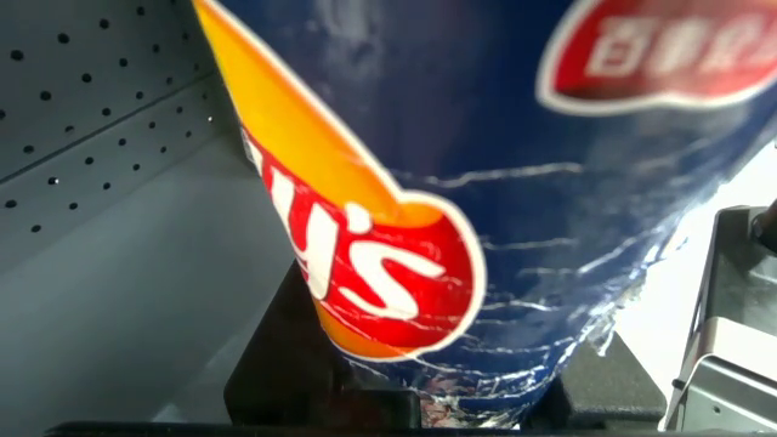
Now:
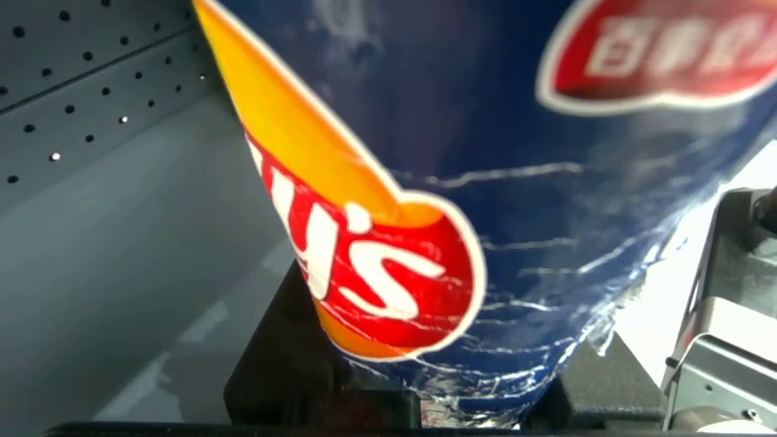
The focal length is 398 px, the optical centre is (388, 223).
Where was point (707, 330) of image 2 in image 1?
[711, 351]
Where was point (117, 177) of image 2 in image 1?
[131, 221]
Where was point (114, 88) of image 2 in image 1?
[130, 138]
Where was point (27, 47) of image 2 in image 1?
[52, 108]
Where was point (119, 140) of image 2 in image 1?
[132, 187]
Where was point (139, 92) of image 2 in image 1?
[152, 140]
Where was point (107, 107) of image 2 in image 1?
[123, 156]
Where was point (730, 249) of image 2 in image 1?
[730, 267]
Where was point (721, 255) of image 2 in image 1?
[722, 274]
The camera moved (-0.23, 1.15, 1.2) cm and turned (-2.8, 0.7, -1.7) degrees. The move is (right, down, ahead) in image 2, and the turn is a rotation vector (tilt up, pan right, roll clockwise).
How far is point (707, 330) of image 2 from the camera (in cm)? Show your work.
In image 1: (711, 351)
Lens distortion: small
Corrected for the turn = (711, 351) rotated by (2.8, -0.7, 1.7) degrees = (695, 338)
Parallax in x = 695 - 707 = -12 px
Pixels from centre = 695 - 388 = 307 px
Depth = (focal length * move right - pixels from centre * move ahead) / parallax = (398 * (-0.23) - 307 * 1.2) / (-12) = (-91.54 - 368.4) / (-12) = -459.94 / (-12) = 38.3 cm
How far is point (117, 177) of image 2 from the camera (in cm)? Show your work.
In image 1: (131, 221)
Lens distortion: small
Corrected for the turn = (131, 221) rotated by (2.8, -0.7, 1.7) degrees = (124, 194)
Parallax in y = 194 - 177 = 17 px
Pixels from centre = 194 - 223 = -29 px
Depth = (focal length * move down - pixels from centre * move ahead) / parallax = (398 * 1.15 - (-29) * 1.2) / 17 = (457.7 - (-34.8)) / 17 = 492.5 / 17 = 29.0 cm
